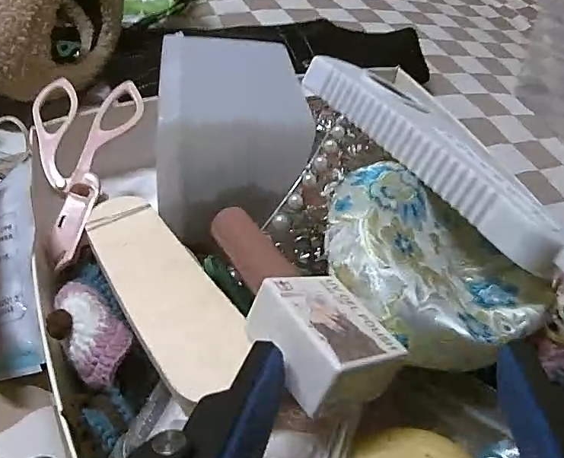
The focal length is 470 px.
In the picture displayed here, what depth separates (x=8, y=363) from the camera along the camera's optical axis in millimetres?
186

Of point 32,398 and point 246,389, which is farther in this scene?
point 32,398

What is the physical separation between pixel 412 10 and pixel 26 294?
0.56 metres

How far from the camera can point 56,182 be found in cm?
23.1

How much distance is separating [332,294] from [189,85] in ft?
0.37

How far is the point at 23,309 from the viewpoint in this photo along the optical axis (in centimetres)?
18.7

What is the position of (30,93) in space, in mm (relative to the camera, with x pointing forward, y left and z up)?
(298, 189, 96)

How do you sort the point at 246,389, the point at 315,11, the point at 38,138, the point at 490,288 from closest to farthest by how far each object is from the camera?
1. the point at 246,389
2. the point at 490,288
3. the point at 38,138
4. the point at 315,11

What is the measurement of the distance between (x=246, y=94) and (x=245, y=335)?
0.352 feet

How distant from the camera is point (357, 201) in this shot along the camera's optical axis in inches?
6.65

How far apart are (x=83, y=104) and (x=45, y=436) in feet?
0.82

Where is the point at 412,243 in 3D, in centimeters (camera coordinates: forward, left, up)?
(16.4, -4.7, -0.5)

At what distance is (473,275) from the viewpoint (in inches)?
7.00

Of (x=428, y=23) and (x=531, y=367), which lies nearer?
(x=531, y=367)

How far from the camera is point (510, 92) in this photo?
449 mm

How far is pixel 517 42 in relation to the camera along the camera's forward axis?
553mm

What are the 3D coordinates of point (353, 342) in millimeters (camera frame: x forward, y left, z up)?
(125, -19, -31)

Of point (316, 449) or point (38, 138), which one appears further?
point (38, 138)

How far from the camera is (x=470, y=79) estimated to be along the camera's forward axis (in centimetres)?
44.6

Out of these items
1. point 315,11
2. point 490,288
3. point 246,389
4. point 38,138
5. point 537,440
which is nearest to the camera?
point 537,440

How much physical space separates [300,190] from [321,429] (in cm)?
9.5

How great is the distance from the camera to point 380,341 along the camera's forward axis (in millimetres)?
131

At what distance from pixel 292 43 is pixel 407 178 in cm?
25.2
